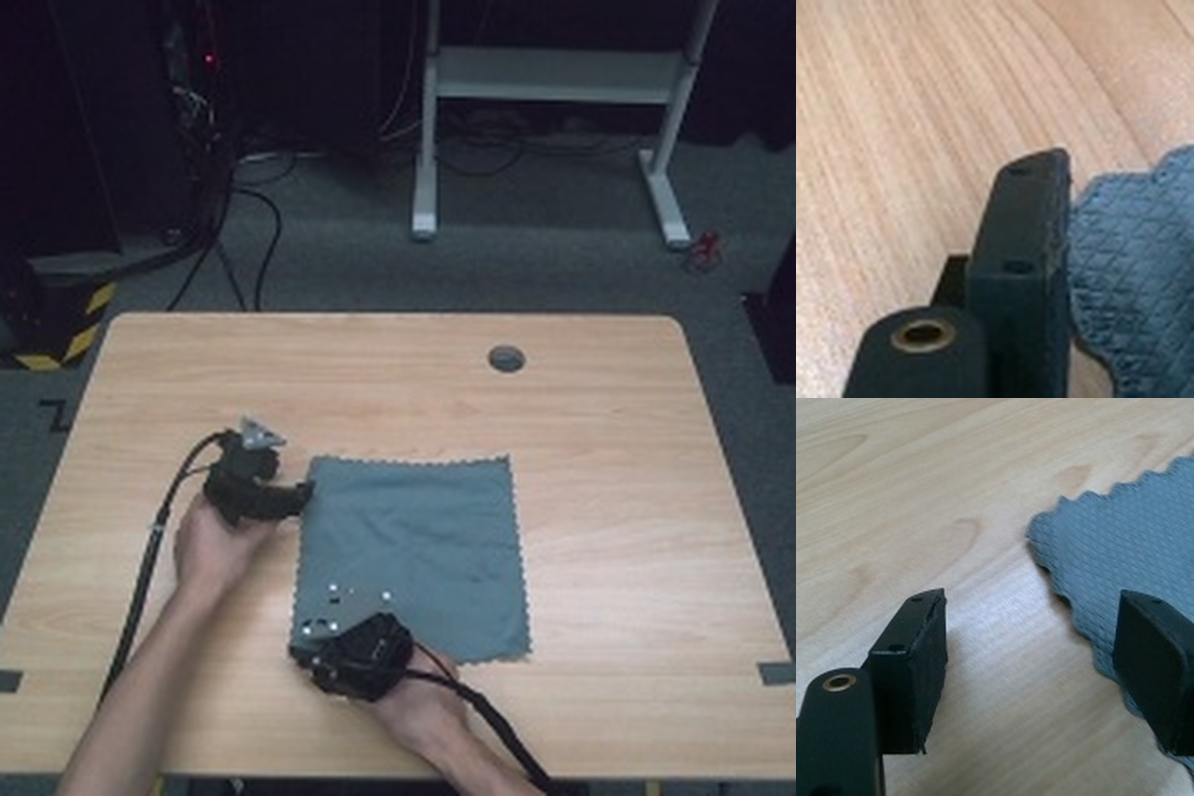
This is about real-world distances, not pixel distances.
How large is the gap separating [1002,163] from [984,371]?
2.43 inches

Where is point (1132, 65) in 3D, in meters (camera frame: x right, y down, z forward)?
(0.024, -0.023, 0.132)

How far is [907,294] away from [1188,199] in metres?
0.04

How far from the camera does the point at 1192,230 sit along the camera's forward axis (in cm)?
11.4

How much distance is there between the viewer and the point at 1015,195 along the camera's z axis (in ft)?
0.29

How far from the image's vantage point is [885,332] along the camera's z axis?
0.234 ft

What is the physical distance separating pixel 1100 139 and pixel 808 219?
0.157ft

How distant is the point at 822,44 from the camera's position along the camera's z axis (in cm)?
14.0

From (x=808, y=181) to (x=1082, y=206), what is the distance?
44 mm

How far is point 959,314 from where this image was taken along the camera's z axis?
7.3 cm

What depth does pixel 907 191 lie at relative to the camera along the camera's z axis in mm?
123

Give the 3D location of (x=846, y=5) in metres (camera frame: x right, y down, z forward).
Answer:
(-0.027, -0.036, 0.145)

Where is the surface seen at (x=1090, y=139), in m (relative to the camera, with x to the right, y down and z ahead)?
(0.016, -0.010, 0.125)

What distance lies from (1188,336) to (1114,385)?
13 mm

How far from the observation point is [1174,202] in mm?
117

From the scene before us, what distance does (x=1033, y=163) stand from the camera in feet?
0.32

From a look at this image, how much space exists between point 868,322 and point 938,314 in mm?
42

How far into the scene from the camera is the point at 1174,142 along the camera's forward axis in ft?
0.40
